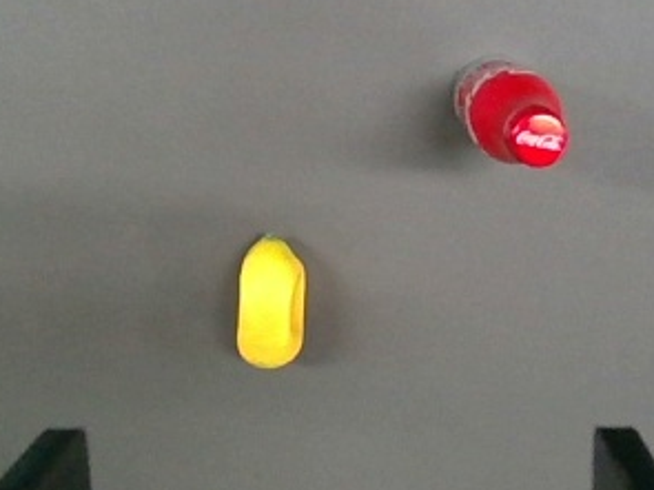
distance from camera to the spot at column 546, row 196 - 60.7 centimetres
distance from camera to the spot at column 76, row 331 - 64.7 centimetres
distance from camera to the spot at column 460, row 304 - 63.5 centimetres
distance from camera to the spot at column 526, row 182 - 60.5 centimetres
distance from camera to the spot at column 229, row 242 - 62.3 centimetres
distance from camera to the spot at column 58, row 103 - 59.6 centimetres
